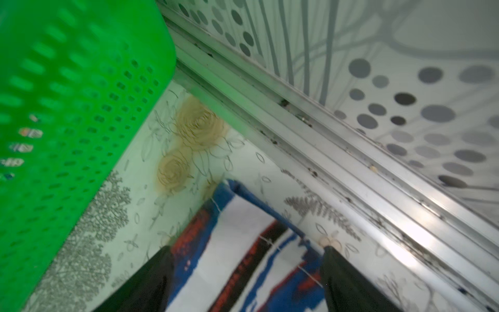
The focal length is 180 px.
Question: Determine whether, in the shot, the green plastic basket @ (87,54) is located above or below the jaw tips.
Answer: The green plastic basket @ (87,54) appears above the jaw tips in the shot.

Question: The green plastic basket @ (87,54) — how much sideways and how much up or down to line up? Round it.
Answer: 8 cm left and 9 cm up to line up with the green plastic basket @ (87,54).

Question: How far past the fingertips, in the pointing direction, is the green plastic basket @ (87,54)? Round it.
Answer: 3 cm along the approach axis.

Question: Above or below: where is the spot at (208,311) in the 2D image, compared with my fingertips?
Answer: The spot at (208,311) appears below the fingertips in the 2D image.

